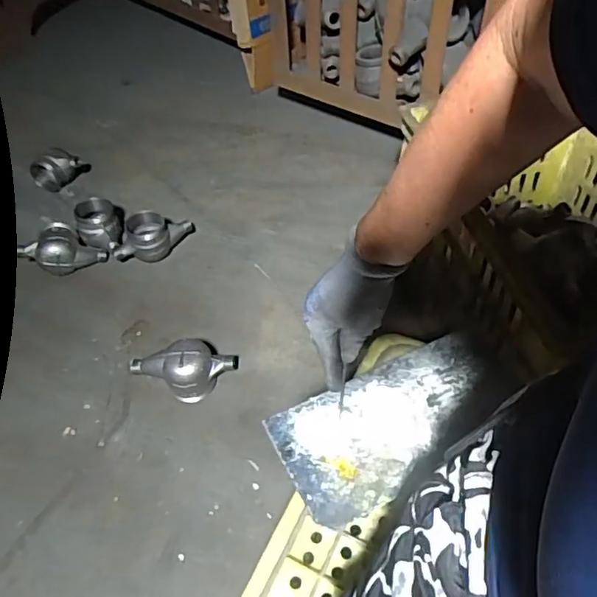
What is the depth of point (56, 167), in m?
1.199
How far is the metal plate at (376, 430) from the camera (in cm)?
51.6
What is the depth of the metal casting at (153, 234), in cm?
107.8
